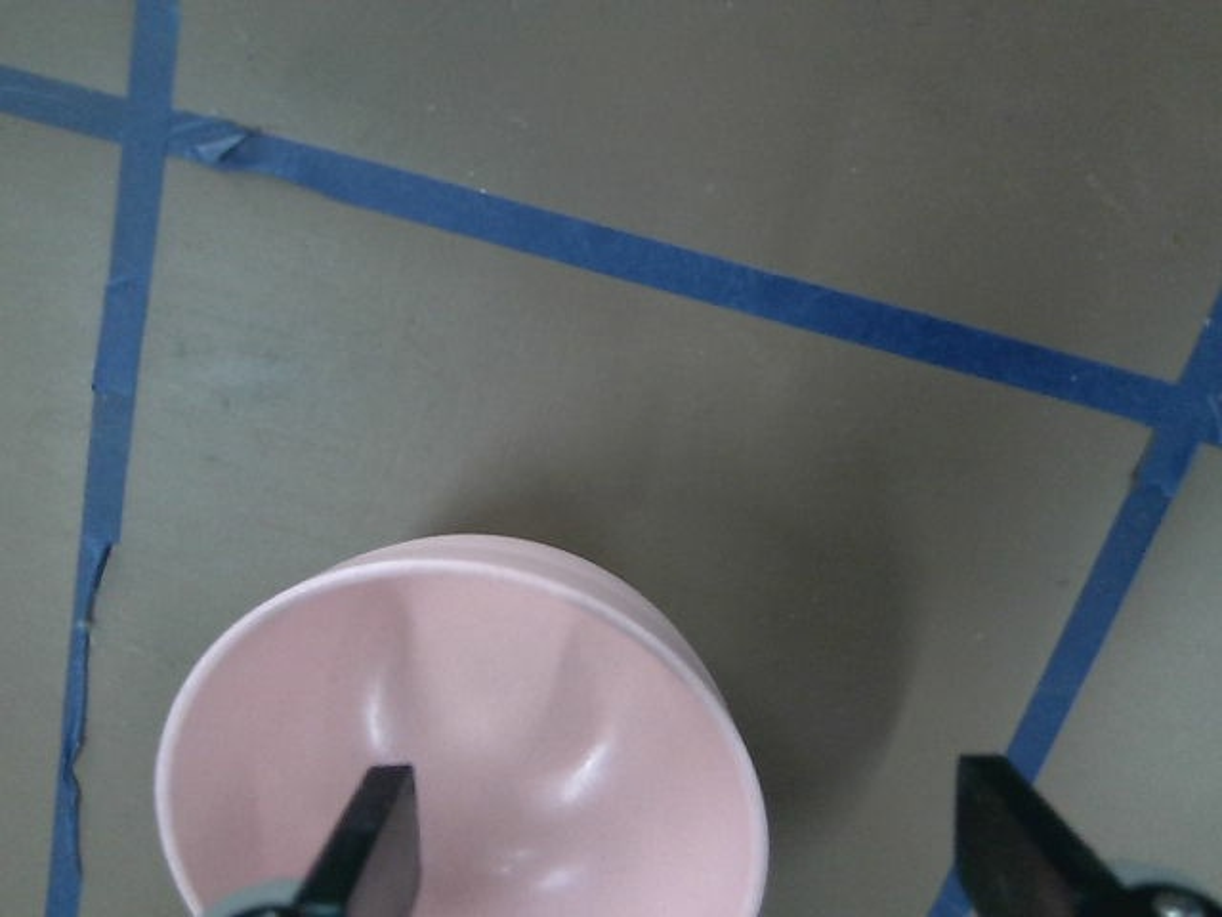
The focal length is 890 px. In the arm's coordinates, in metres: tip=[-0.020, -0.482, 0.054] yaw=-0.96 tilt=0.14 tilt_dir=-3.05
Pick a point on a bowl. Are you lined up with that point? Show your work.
Bowl: at (480, 765)
Going straight down, the gripper lands at: (681, 709)
Error right in the picture ≈ -0.052 m
Error up in the picture ≈ -0.033 m
Picture right, in the arm's axes = (cos(yaw), sin(yaw)) = (cos(-0.96), sin(-0.96)) = (0.574, -0.819)
Picture up, in the arm's axes = (-sin(yaw), cos(yaw)) = (0.819, 0.574)
Move = error right · picture right + error up · picture up = -0.052 · (0.574, -0.819) + (-0.033) · (0.819, 0.574) = (-0.057, 0.024) m
Target = tip + move = (-0.020, -0.482) + (-0.057, 0.024) = (-0.077, -0.458) m
Distance to move = √((-0.057)² + 0.024²) = 0.062 m
Lined up (within 0.02 m)? 0.062 ≥ 0.02, so no
